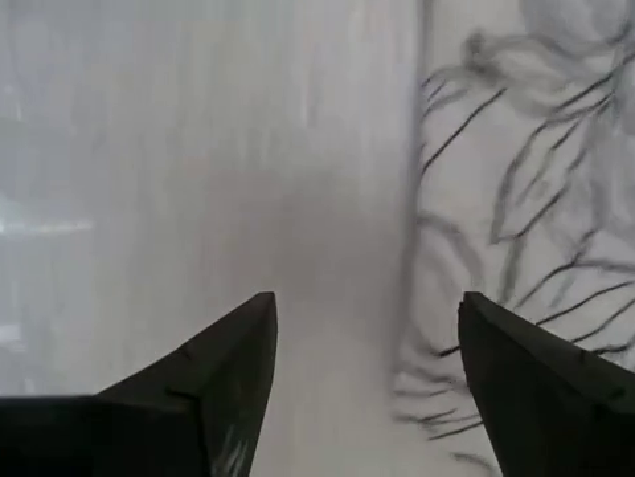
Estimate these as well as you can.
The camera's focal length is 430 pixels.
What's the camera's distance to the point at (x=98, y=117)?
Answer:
14.8cm
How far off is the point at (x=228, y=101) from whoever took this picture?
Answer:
14.3cm
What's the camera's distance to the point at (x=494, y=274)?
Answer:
13.6cm
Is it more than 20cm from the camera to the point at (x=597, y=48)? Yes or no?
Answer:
no
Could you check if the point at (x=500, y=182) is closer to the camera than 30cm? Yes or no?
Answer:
yes
